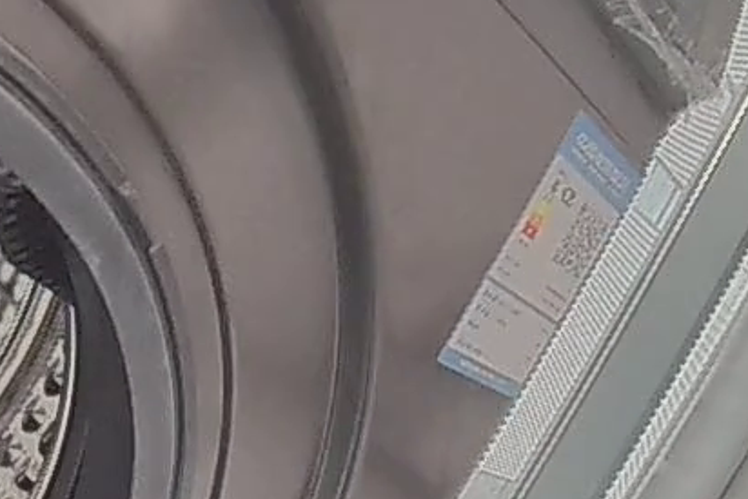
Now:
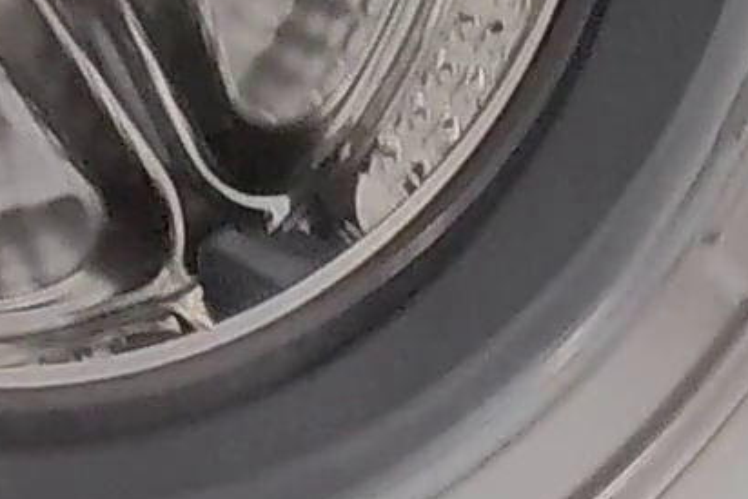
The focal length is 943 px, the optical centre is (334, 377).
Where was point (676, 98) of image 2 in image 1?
out of view
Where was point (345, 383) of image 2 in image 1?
out of view
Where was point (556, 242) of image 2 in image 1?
out of view
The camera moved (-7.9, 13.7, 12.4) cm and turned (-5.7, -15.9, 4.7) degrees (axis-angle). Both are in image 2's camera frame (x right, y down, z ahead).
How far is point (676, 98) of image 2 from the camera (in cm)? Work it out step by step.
In image 1: out of view, so can't triangulate
Depth ~ 22.3 cm
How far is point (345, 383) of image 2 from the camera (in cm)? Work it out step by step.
In image 1: out of view, so can't triangulate
Depth ~ 24.9 cm
